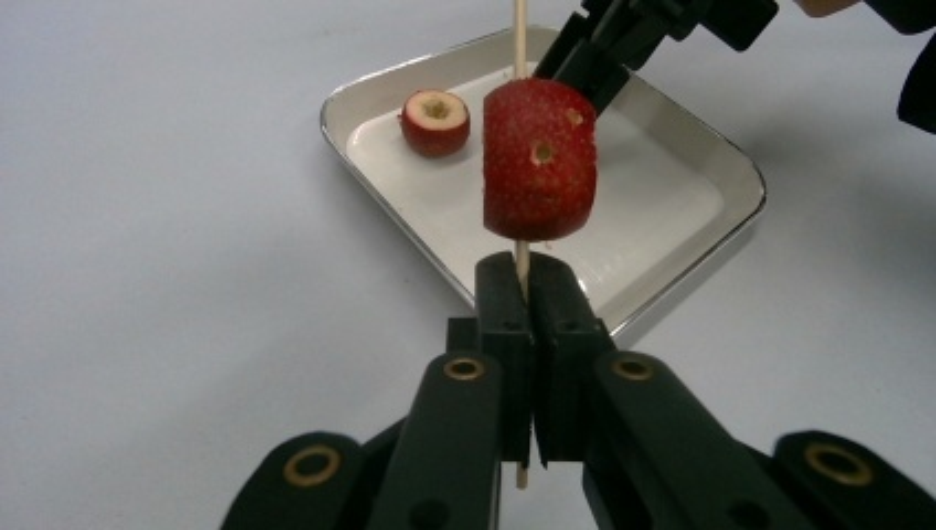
<question>What's the red fruit at (541,151)'s width?</question>
<answer>The estimated width of the red fruit at (541,151) is 20 mm.</answer>
<question>Taking depth into account, what's the distance between the metal tray at (681,197) and the red fruit at (541,151)?</question>
<answer>A string stretched from the metal tray at (681,197) to the red fruit at (541,151) would measure 156 mm.</answer>
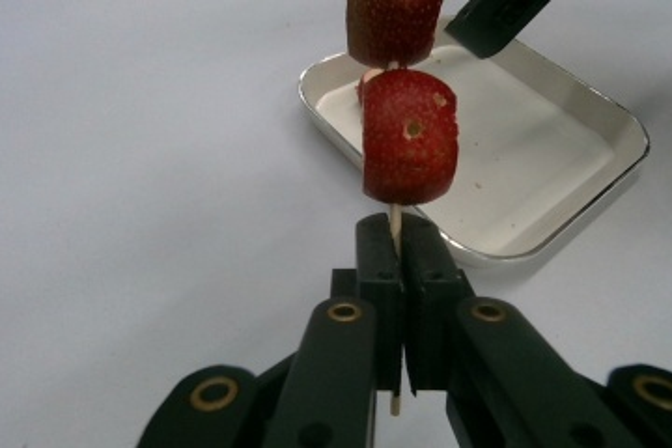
<question>Taking depth into account, what's the distance between the small metal tray at (553,142) and the red fruit at (409,126)?</question>
<answer>A string stretched from the small metal tray at (553,142) to the red fruit at (409,126) would measure 180 mm.</answer>
